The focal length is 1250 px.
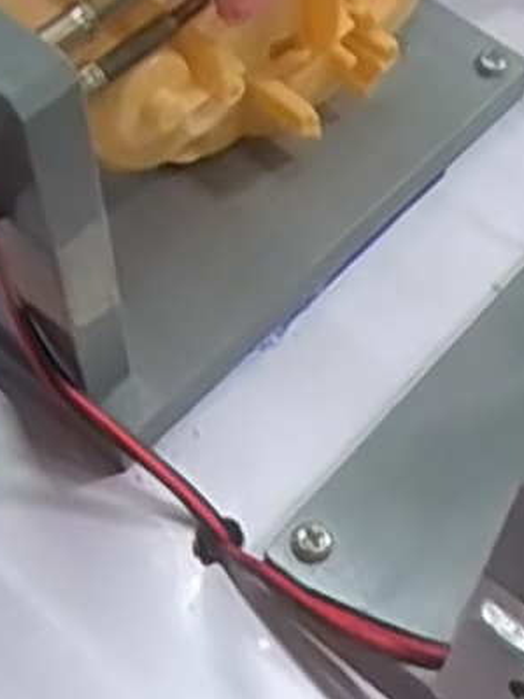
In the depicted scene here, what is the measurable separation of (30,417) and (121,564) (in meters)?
0.031

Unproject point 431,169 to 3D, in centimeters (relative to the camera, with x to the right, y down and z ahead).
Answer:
(3.4, -3.6, 24.7)

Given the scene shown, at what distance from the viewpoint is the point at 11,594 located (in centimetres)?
20.7

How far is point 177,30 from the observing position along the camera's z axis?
0.188m

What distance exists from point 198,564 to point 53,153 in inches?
3.15

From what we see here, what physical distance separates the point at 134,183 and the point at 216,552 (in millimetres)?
69

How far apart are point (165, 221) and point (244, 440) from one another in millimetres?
43

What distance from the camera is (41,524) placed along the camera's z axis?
0.212 meters

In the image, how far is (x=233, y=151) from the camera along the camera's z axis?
238 mm

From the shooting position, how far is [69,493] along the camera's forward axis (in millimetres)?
214

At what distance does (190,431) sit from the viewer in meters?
0.219

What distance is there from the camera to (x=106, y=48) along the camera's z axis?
0.176 meters

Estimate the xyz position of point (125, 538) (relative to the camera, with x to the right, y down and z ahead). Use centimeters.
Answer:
(-2.3, 3.2, 21.2)

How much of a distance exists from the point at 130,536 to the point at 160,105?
0.072 meters

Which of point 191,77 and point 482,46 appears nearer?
point 191,77

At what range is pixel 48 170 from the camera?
159 millimetres

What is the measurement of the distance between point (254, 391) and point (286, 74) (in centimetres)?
6.0

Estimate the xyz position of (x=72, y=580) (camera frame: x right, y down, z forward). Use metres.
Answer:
(-0.031, 0.038, 0.208)

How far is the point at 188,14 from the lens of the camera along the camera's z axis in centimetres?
18.9
